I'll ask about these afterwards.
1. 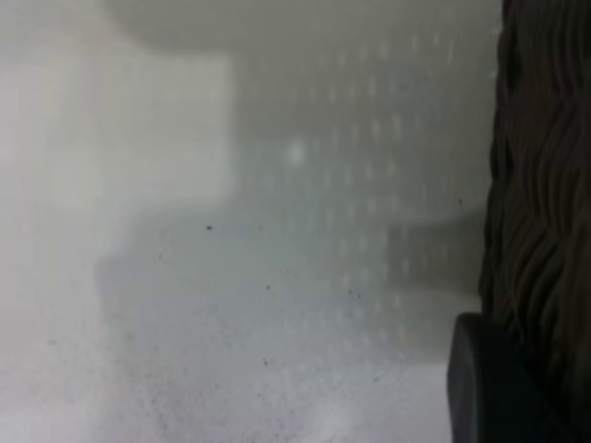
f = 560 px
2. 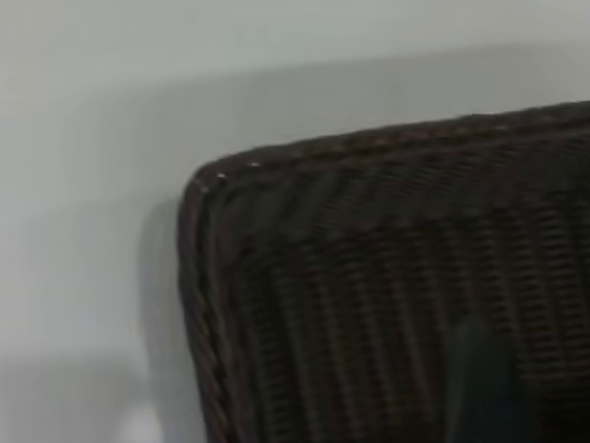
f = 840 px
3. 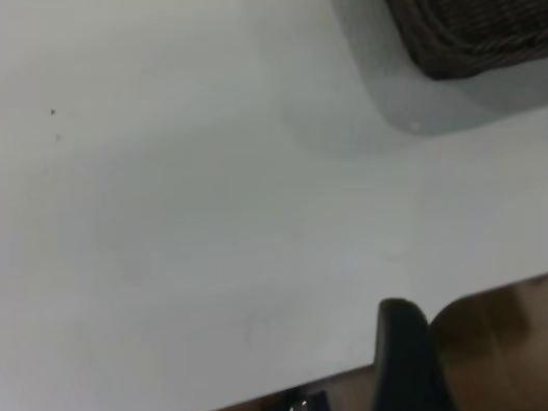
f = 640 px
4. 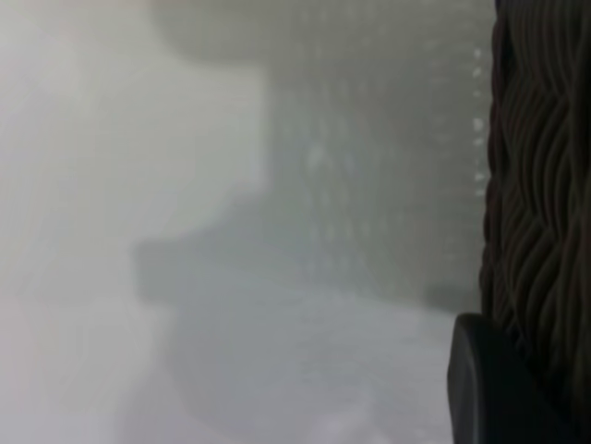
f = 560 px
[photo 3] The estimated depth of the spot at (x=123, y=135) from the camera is 18 in.
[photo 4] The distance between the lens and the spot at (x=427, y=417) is 8 in.
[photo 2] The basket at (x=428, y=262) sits 18 in from the camera.
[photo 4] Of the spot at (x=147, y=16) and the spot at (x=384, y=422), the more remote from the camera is the spot at (x=384, y=422).
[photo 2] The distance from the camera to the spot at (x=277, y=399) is 17 in.
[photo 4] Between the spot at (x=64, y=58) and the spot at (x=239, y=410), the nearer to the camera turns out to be the spot at (x=64, y=58).
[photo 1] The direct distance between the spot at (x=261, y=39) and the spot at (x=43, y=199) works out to 3 in.
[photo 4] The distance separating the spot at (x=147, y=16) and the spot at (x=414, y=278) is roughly 5 in.
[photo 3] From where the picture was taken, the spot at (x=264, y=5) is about 19 in away.
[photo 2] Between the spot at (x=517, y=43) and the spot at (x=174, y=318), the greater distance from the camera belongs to the spot at (x=517, y=43).
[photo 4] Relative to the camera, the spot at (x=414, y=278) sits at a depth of 8 in.
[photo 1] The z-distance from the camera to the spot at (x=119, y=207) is 7 in.
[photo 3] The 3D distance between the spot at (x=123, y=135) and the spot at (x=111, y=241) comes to 3 in.
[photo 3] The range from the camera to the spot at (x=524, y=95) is 18 in.
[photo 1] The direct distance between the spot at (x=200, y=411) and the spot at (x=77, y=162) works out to 4 in.
